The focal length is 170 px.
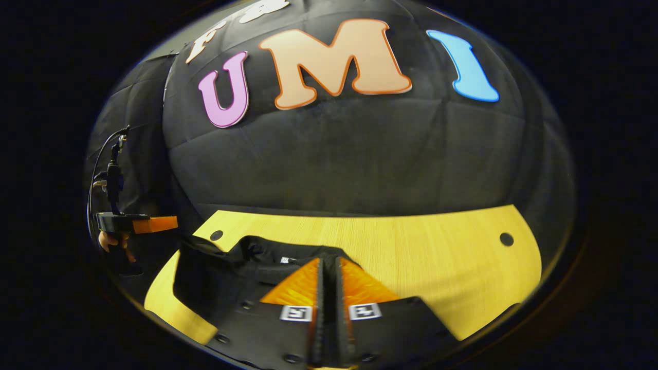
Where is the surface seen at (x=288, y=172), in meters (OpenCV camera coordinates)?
(-0.108, -0.099, 0.495)

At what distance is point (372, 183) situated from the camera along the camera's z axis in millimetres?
446

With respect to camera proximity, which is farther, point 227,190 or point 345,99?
point 227,190

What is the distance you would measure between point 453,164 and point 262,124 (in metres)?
0.550

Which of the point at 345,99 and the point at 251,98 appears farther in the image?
the point at 251,98

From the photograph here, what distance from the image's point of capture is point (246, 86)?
35.4cm

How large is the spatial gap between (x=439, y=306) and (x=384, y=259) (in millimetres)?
156

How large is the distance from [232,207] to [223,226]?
17.8 centimetres

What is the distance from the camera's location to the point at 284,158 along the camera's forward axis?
47.3 cm

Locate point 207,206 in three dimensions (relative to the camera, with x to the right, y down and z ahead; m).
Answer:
(-0.603, 0.032, 0.720)

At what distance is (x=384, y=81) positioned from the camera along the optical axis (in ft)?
0.938

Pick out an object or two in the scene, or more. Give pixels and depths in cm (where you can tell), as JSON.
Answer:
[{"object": "garment", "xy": [216, 277]}, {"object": "table", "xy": [437, 257], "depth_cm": 26.1}]

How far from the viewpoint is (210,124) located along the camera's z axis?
457 millimetres

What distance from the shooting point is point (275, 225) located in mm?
469

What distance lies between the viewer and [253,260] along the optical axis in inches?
13.48

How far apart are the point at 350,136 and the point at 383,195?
200 millimetres

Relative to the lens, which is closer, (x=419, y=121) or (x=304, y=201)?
(x=419, y=121)

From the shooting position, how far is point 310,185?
500 mm
